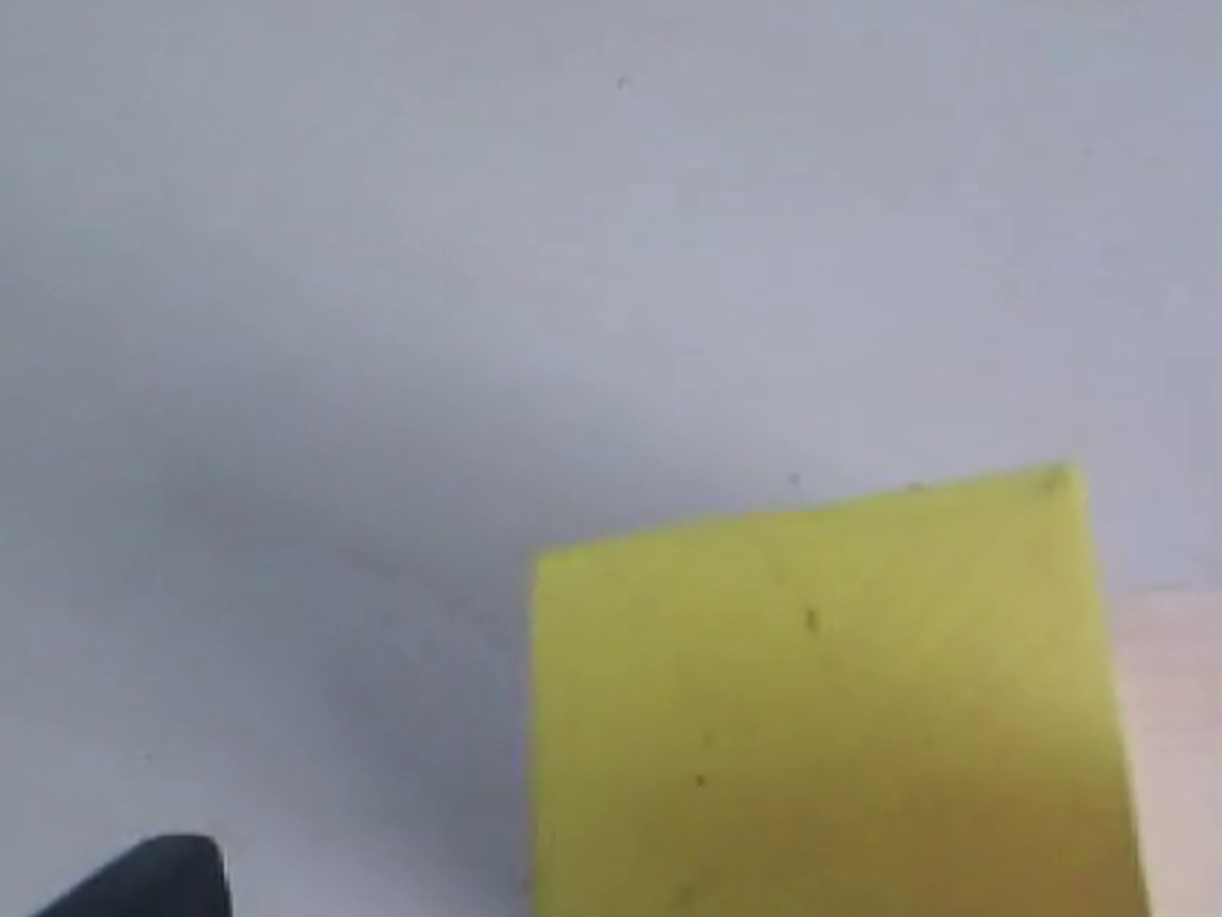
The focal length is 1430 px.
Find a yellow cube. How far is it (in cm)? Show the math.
Location: (842, 892)
Opposite edges: (532, 823), (1128, 783)
Span in the image = sqrt((1128 - 532)^2 + (823 - 783)^2) = 597 px
True span: about 6.2 cm
Distance from the camera = focal length * true span / span in the image = 1430 * 6.2 / 597 = 14.9 cm
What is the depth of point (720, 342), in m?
0.333
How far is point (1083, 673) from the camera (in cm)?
14.2
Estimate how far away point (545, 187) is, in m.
0.365
